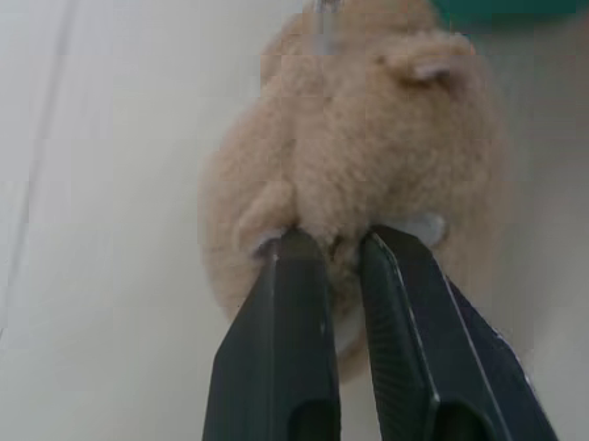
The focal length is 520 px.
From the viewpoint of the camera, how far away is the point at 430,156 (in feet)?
0.314

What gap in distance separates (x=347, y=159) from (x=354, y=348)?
0.039 m

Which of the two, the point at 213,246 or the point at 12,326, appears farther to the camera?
the point at 12,326

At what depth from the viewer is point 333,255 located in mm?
92

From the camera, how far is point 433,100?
97 mm

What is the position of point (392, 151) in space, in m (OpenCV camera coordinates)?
(0.017, -0.012, 0.092)

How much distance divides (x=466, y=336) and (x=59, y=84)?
257mm

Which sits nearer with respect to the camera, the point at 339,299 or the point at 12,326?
the point at 339,299

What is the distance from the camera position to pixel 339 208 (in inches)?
3.51

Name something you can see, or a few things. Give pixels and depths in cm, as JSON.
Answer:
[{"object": "plush animal", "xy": [367, 150], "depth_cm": 9.0}]

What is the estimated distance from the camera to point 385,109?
9.3cm

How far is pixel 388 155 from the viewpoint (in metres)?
0.091

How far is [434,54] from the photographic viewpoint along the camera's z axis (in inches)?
3.69

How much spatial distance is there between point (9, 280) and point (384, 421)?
20.3cm

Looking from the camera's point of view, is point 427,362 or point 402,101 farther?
point 402,101

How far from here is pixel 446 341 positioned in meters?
0.065

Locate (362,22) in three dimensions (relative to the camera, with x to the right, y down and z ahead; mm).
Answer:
(14, -42, 109)
